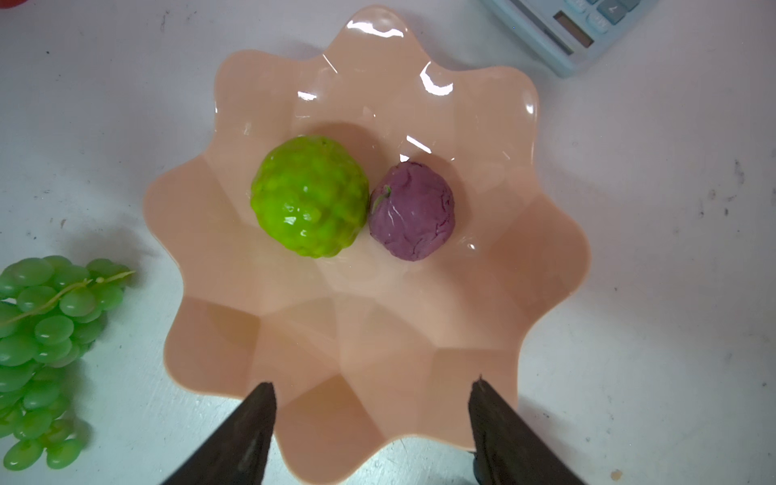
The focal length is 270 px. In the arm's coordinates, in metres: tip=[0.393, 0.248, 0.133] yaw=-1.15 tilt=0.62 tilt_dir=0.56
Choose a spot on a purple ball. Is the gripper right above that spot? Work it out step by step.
Purple ball: at (413, 204)
Going straight down, the gripper lands at: (384, 338)
Error right in the image: about 0.020 m
Error up in the image: about 0.079 m
Image right, in the arm's axes = (cos(yaw), sin(yaw)) = (cos(-1.15), sin(-1.15)) = (0.408, -0.913)
Image up, in the arm's axes = (-sin(yaw), cos(yaw)) = (0.913, 0.408)
Move = error right * image right + error up * image up = 0.020 * (0.408, -0.913) + 0.079 * (0.913, 0.408) = (0.080, 0.014) m
Goal = tip + move = (0.393, 0.248) + (0.080, 0.014) = (0.473, 0.262) m
Distance to move = sqrt(0.080^2 + 0.014^2) = 0.081 m
Lined up (within 0.02 m)? 0.081 >= 0.02, so no
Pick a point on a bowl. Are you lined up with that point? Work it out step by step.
Bowl: at (373, 336)
Going straight down, the gripper lands at: (384, 338)
Error right in the image: about -0.008 m
Error up in the image: about 0.001 m
Image right, in the arm's axes = (cos(yaw), sin(yaw)) = (cos(-1.15), sin(-1.15)) = (0.408, -0.913)
Image up, in the arm's axes = (-sin(yaw), cos(yaw)) = (0.913, 0.408)
Move = error right * image right + error up * image up = -0.008 * (0.408, -0.913) + 0.001 * (0.913, 0.408) = (-0.002, 0.008) m
Goal = tip + move = (0.393, 0.248) + (-0.002, 0.008) = (0.391, 0.256) m
Distance to move = sqrt((-0.002)^2 + 0.008^2) = 0.008 m
Lined up (within 0.02 m)? 0.008 < 0.02, so yes
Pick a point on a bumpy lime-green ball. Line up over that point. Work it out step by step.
Bumpy lime-green ball: at (311, 184)
Going straight down, the gripper lands at: (384, 338)
Error right in the image: about -0.037 m
Error up in the image: about 0.087 m
Image right, in the arm's axes = (cos(yaw), sin(yaw)) = (cos(-1.15), sin(-1.15)) = (0.408, -0.913)
Image up, in the arm's axes = (-sin(yaw), cos(yaw)) = (0.913, 0.408)
Move = error right * image right + error up * image up = -0.037 * (0.408, -0.913) + 0.087 * (0.913, 0.408) = (0.064, 0.069) m
Goal = tip + move = (0.393, 0.248) + (0.064, 0.069) = (0.457, 0.317) m
Distance to move = sqrt(0.064^2 + 0.069^2) = 0.094 m
Lined up already (within 0.02 m)? 0.094 >= 0.02, so no
